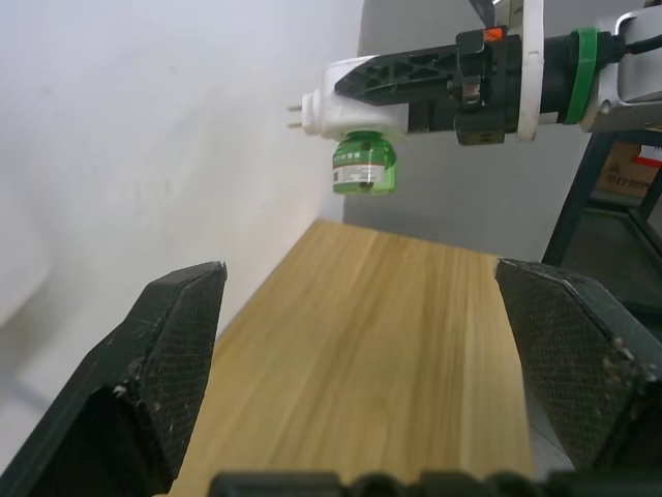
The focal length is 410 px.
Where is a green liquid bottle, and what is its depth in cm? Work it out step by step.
Pixel: (364, 157)
Edges: (365, 130), (365, 194)
Span in the image = 194 - 130 = 64 px
Actual span: about 3.7 cm
Depth = focal length * actual span / span in the image = 410 * 3.7 / 64 = 23.7 cm
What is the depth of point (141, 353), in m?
0.063
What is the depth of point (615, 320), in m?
0.068
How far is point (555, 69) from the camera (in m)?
0.203
